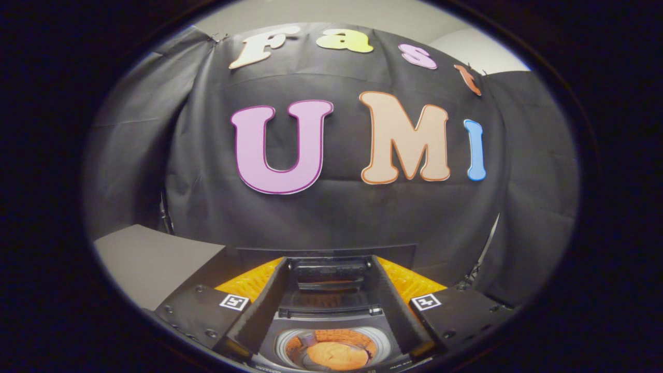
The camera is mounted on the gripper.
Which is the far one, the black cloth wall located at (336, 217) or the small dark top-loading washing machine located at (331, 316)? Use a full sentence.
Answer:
Ranking the black cloth wall located at (336, 217) and the small dark top-loading washing machine located at (331, 316) by depth, the farther comes out as the black cloth wall.
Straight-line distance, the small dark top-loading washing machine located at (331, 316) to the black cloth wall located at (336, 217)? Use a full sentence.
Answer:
Between the small dark top-loading washing machine located at (331, 316) and the black cloth wall located at (336, 217), the distance is 0.307m.
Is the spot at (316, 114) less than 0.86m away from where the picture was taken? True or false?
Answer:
True
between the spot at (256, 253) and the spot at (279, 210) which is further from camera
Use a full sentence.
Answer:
Depth comparison of the spot at (256, 253) and the spot at (279, 210): the farther is the spot at (279, 210).
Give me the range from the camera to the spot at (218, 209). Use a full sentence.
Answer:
The image puts the spot at (218, 209) at a depth of 0.450m.
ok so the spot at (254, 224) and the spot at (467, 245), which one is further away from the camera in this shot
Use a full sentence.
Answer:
Between the spot at (254, 224) and the spot at (467, 245), the greater distance from the camera belongs to the spot at (467, 245).
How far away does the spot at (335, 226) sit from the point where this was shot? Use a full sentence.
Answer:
Seen from the camera, the spot at (335, 226) lies at a depth of 0.477m.
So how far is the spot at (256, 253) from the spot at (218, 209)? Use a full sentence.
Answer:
The spot at (218, 209) lies at a distance from the spot at (256, 253) of about 0.307m.
